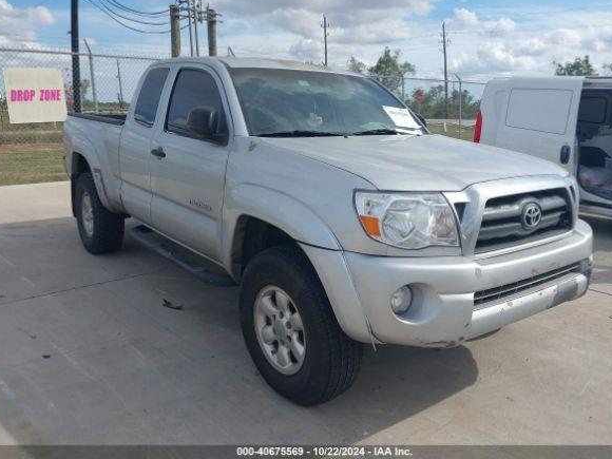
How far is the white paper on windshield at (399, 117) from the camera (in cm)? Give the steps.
Endpoints: (382, 105), (421, 127)
Real size ≈ 35.0 cm
Apparent size = √((421 − 382)² + (127 − 105)²) = 45 px
Focal length ≈ 580 px
Distance = focal length × real size / apparent size = 580 × 35.0 / 45 = 451.1 cm
